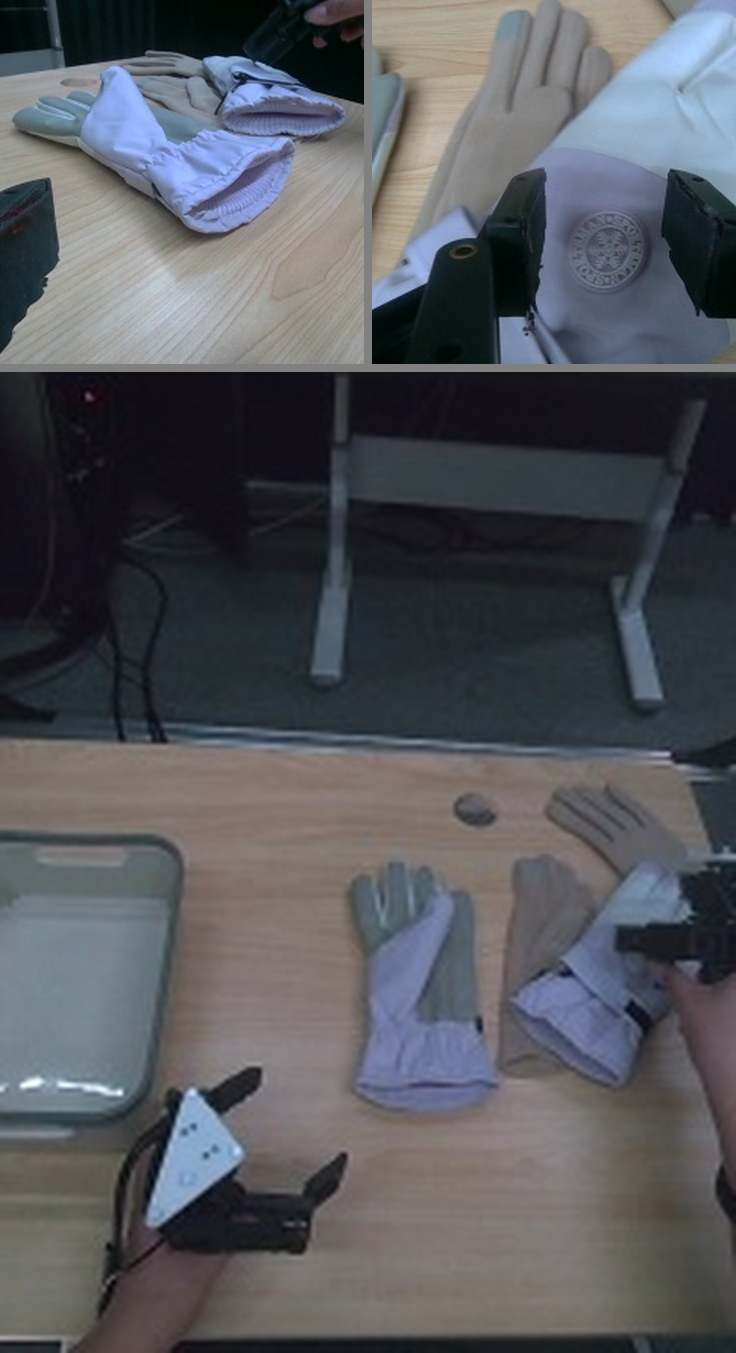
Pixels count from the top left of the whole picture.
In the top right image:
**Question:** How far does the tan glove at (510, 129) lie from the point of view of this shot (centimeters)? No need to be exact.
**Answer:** About 17 cm.

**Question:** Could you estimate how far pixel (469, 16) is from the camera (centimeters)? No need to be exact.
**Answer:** About 23 cm.

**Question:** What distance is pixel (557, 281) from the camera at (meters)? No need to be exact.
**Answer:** About 0.11 m.

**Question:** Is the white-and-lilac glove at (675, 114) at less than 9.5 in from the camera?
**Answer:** Yes.

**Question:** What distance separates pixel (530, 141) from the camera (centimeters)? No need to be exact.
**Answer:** About 16 cm.

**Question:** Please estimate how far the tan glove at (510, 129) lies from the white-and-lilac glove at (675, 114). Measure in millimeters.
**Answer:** About 83 mm.

